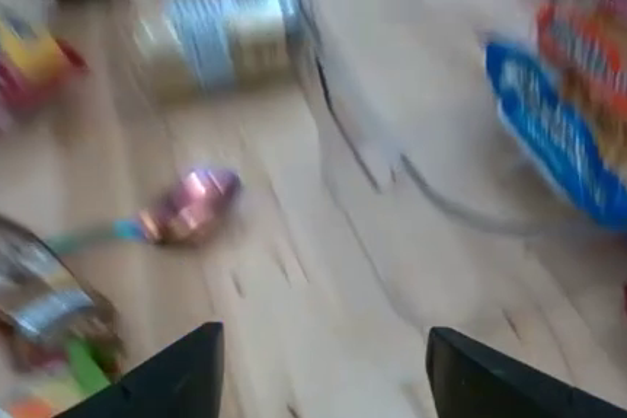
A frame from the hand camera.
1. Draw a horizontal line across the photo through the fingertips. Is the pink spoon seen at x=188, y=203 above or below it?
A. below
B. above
B
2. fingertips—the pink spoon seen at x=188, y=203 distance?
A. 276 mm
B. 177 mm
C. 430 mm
B
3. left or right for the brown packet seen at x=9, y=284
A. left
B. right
A
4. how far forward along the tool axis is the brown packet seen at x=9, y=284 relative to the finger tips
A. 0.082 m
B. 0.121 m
B
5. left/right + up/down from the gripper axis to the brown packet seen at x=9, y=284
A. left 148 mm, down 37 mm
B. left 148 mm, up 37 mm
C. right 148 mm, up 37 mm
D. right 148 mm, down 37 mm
A
